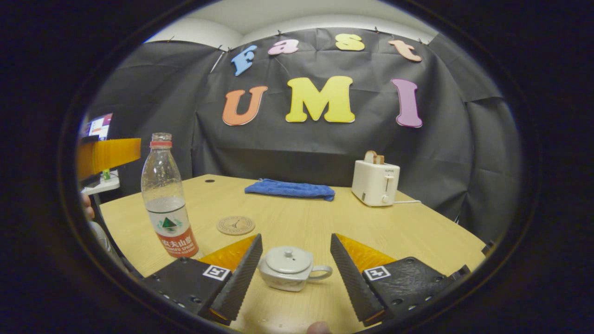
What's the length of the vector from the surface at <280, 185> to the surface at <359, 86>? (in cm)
approximately 69.1 cm

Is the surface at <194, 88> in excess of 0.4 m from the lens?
yes

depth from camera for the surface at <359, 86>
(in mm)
approximately 598 mm

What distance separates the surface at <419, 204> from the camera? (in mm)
approximately 437 mm

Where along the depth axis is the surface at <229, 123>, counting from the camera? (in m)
approximately 0.815 m

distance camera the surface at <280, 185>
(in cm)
approximately 62.3 cm

